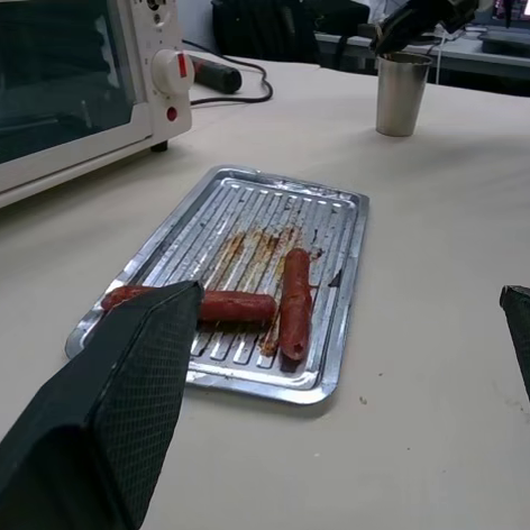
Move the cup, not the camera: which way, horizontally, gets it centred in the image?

left

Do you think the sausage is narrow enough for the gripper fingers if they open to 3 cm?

Yep

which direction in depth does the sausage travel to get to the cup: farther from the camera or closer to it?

farther

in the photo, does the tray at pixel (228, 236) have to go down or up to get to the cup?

up

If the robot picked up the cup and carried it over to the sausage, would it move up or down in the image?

down

